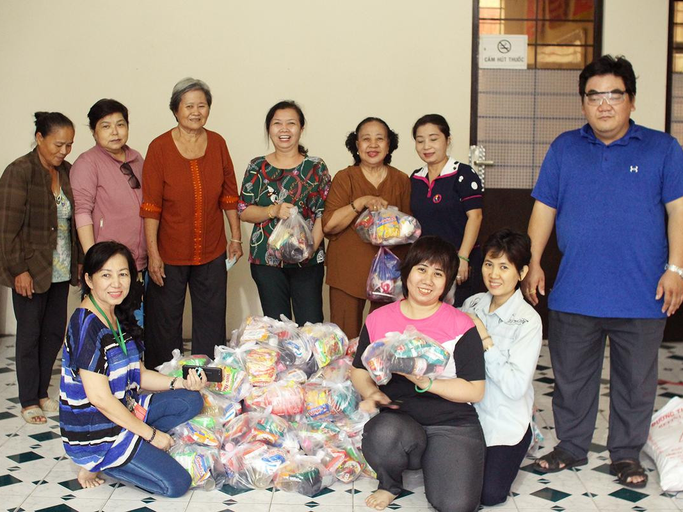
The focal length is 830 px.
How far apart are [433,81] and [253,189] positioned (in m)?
1.81

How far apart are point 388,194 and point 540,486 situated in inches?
55.3

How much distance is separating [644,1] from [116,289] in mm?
3862

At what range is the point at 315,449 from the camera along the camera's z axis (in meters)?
3.13

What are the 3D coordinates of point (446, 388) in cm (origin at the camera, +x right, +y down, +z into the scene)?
(35, 43, 274)

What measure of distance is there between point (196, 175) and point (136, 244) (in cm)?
42

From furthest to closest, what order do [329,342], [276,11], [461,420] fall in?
[276,11] → [329,342] → [461,420]

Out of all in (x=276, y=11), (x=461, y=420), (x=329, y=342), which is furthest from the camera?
(x=276, y=11)

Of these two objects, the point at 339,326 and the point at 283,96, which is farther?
the point at 283,96

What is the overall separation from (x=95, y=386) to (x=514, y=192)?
127 inches

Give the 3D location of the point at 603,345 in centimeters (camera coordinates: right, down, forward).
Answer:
(101, 35, 323)

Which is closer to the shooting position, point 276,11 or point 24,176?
point 24,176

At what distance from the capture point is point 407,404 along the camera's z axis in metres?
2.85

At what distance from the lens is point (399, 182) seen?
375 cm

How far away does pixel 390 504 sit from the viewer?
9.38ft

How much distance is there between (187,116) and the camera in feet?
12.2

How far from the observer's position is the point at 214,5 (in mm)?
5053

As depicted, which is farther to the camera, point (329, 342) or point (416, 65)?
point (416, 65)

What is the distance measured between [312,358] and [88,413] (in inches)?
37.3

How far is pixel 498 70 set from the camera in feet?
17.0

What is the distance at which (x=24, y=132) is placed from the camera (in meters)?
5.14

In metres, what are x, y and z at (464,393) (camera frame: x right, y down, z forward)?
(0.41, 0.46, 2.76)

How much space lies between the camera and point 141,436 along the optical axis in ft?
9.55
